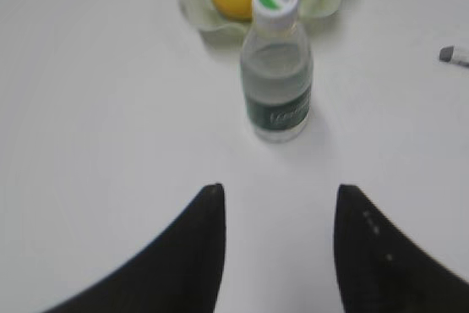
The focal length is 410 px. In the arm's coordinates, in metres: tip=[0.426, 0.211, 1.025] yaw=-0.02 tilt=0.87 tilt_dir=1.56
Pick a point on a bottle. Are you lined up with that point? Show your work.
Bottle: pixel (276, 63)
Where the gripper would land if lowered straight down: (277, 297)
Error right in the image ≈ -0.001 m
Error up in the image ≈ 0.147 m
Image right, in the arm's axes = (cos(yaw), sin(yaw)) = (cos(-0.02), sin(-0.02)) = (1.000, -0.020)
Image up, in the arm's axes = (-sin(yaw), cos(yaw)) = (0.020, 1.000)
Move = error right · image right + error up · image up = -0.001 · (1.000, -0.020) + 0.147 · (0.020, 1.000) = (0.002, 0.147) m
Goal = tip + move = (0.426, 0.211) + (0.002, 0.147) = (0.428, 0.358) m
Length of the move = √(0.002² + 0.147²) = 0.147 m
Lined up (within 0.02 m)? 0.147 ≥ 0.02, so no
